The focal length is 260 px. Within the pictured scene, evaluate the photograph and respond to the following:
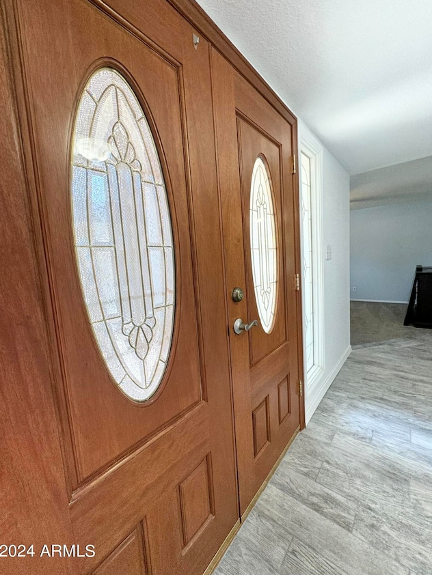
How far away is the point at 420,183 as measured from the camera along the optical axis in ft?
14.9

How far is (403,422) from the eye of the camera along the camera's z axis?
211 cm

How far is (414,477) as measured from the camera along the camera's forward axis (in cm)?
160

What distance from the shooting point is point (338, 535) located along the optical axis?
51.3 inches

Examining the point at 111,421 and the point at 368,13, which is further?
the point at 368,13

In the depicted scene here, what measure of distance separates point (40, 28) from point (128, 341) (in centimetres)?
78

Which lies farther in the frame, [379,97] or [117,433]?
[379,97]

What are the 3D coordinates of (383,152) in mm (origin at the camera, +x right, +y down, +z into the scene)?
(1705, -1374, 2654)

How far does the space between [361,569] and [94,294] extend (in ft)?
5.30

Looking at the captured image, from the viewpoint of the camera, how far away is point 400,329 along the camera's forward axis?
4559 millimetres

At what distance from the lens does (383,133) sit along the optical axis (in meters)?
2.20

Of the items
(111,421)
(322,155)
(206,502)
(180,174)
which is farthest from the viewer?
(322,155)

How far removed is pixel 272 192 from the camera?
5.21 ft

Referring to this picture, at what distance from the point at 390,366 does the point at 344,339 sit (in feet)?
1.83

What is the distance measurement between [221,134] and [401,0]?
33.4 inches

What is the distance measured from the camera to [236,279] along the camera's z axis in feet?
4.09

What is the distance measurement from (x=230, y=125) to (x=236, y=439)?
1.48 meters

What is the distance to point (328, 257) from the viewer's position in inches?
102

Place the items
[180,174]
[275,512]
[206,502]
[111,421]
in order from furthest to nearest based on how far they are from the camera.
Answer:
1. [275,512]
2. [206,502]
3. [180,174]
4. [111,421]

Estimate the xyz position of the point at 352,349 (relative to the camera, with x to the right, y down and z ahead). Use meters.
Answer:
(1.92, 0.87, 3.69)

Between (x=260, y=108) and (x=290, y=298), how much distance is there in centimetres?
116

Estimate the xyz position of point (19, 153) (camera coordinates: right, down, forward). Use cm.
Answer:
(-42, -28, 55)

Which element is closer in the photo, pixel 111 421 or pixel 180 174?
pixel 111 421
